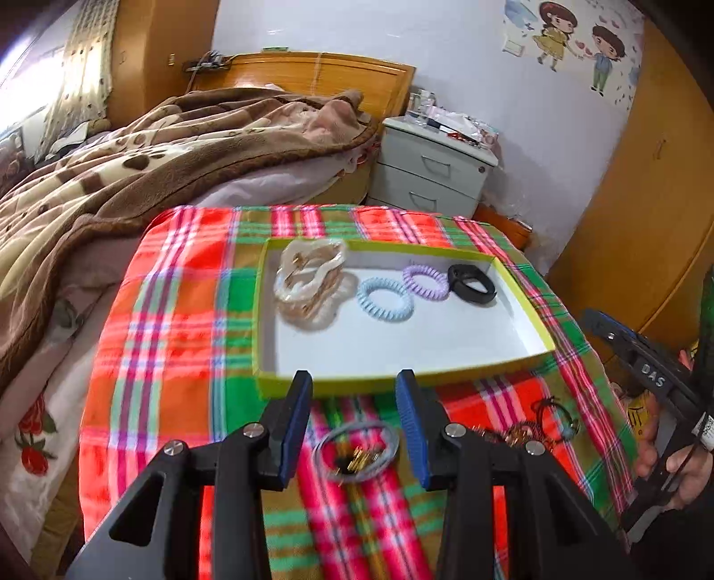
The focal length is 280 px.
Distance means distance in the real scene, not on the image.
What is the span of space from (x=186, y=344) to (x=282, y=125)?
944 mm

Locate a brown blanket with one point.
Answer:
[134,156]

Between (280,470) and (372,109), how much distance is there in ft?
4.434

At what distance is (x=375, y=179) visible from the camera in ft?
2.972

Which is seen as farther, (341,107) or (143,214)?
(341,107)

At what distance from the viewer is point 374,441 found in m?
0.171

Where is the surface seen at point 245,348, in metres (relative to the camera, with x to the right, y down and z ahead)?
(-0.084, 0.033, 0.202)

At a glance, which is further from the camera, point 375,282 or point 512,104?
point 512,104

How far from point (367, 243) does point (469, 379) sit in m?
0.165

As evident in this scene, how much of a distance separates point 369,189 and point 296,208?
2.212 ft

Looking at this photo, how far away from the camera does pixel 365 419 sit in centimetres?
18.3

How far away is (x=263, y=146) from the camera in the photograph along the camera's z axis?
515 mm

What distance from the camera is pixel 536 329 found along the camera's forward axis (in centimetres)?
25.1

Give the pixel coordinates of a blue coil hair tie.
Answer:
(385,298)

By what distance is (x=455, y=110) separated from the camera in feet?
3.232

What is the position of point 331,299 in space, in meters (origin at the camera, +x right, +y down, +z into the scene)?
(-0.020, -0.007, 0.252)

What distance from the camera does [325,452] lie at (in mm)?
161

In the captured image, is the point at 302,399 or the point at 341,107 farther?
the point at 341,107

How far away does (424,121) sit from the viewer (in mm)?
763

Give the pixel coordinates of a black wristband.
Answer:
(472,283)

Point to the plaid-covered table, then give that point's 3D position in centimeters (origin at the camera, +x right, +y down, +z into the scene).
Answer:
(179, 357), at (-13.5, 3.9, 18.0)

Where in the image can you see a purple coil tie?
(424, 278)
